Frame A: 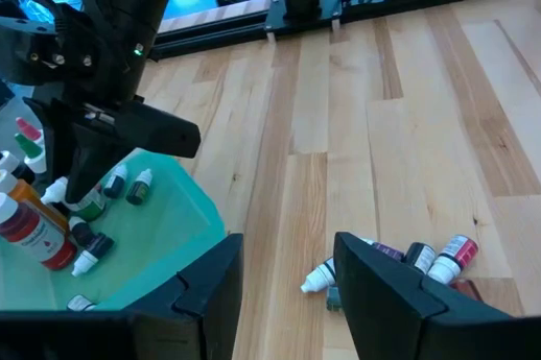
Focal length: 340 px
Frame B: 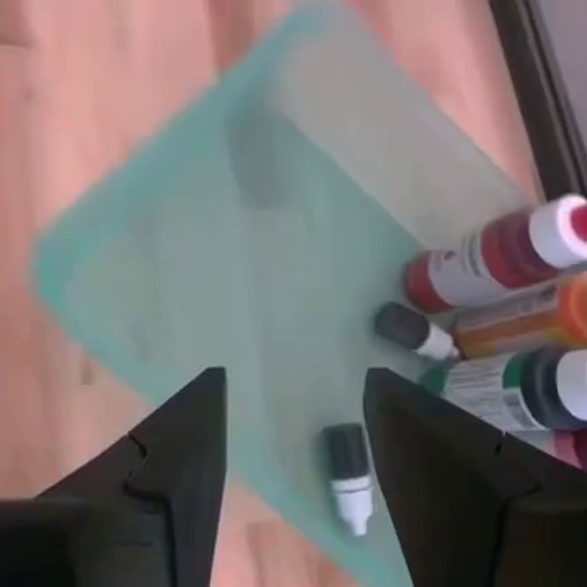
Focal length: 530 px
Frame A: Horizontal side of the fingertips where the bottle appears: left
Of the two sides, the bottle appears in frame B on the right.
